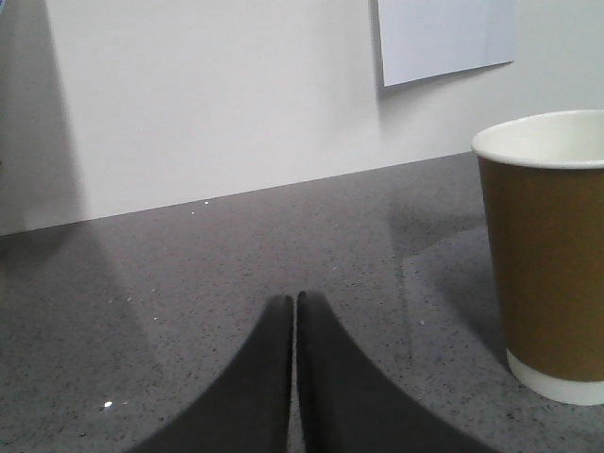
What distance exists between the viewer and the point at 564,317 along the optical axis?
213 mm

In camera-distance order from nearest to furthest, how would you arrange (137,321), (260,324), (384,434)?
(384,434) < (260,324) < (137,321)

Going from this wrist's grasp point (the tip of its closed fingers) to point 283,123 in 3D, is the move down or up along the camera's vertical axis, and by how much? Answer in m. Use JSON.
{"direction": "up", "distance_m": 0.136}

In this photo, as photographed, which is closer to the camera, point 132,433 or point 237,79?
point 132,433

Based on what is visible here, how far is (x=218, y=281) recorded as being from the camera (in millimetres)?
387

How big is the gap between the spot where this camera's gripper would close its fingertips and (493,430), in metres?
0.150

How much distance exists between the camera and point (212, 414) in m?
0.068

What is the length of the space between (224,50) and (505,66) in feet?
1.203

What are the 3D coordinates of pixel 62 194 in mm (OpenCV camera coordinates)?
(-308, -10, 632)

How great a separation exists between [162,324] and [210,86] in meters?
0.354

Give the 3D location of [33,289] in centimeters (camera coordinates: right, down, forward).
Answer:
(-23.7, 8.0, 43.1)

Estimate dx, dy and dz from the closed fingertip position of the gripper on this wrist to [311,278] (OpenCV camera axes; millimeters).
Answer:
(15, 30, 246)

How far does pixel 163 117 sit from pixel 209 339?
1.238 feet

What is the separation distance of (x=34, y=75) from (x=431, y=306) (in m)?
0.545

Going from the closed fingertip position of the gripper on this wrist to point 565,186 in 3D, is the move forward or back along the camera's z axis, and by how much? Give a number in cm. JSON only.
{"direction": "forward", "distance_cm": 6.6}

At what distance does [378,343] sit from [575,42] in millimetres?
546

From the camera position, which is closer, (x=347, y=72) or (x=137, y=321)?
(x=137, y=321)

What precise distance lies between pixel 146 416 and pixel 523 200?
219mm

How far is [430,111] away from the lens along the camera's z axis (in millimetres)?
630

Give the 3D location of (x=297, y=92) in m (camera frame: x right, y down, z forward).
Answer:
(0.007, -0.143, 0.612)

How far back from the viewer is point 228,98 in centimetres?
60.8

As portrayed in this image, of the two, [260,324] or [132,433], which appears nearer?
[260,324]

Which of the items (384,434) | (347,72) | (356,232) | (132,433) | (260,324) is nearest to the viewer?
(384,434)

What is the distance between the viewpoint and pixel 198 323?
13.06 inches

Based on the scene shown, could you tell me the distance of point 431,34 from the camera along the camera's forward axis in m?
0.566

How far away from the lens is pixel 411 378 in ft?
0.823

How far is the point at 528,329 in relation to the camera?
0.229 meters
